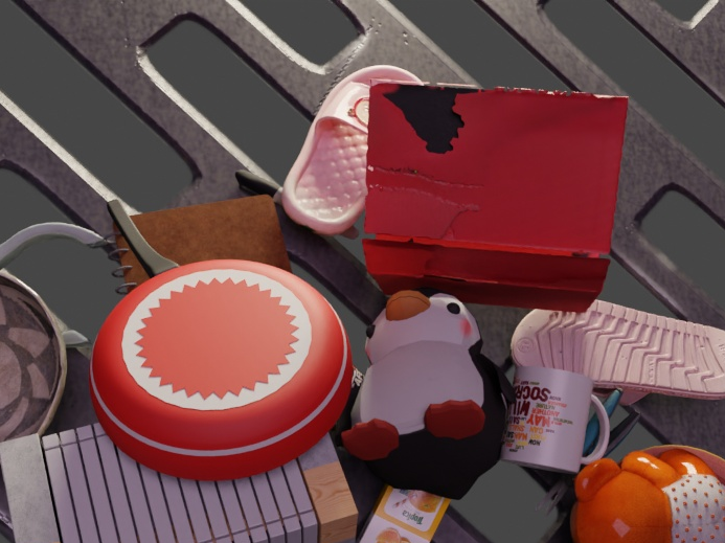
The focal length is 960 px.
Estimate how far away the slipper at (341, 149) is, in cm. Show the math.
Edges: (393, 65), (314, 232)
Actual size across the line of sight ~ 18.8 cm
Size in pixels = sqrt((393 - 314)**2 + (232 - 65)**2) = 185 px
Depth = focal length * actual size / size in pixels = 960 * 18.8 / 185 = 97.6 cm
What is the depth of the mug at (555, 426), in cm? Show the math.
Edges: (507, 426), (610, 426)
Actual size across the line of sight ~ 9.8 cm
Size in pixels = 610 - 507 = 103 px
Depth = focal length * actual size / size in pixels = 960 * 9.8 / 103 = 91.3 cm
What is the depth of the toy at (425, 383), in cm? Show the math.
Edges: (448, 294), (400, 489)
Actual size across the line of sight ~ 17.9 cm
Size in pixels = sqrt((448 - 400)**2 + (489 - 294)**2) = 201 px
Depth = focal length * actual size / size in pixels = 960 * 17.9 / 201 = 85.5 cm
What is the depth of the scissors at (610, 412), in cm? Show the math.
Edges: (622, 393), (539, 509)
Actual size across the line of sight ~ 14.3 cm
Size in pixels = sqrt((622 - 539)**2 + (509 - 393)**2) = 143 px
Depth = focal length * actual size / size in pixels = 960 * 14.3 / 143 = 96.0 cm
